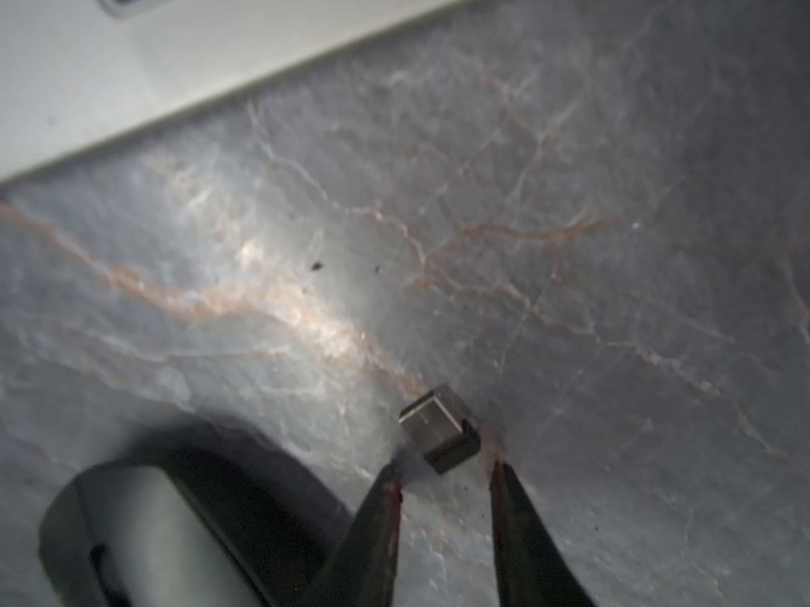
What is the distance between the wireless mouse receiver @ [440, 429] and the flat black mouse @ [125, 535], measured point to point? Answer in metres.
0.079 m
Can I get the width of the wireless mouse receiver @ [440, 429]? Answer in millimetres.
17 mm
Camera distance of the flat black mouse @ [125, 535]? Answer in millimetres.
82 mm
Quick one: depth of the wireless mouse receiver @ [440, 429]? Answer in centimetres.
9.1 cm
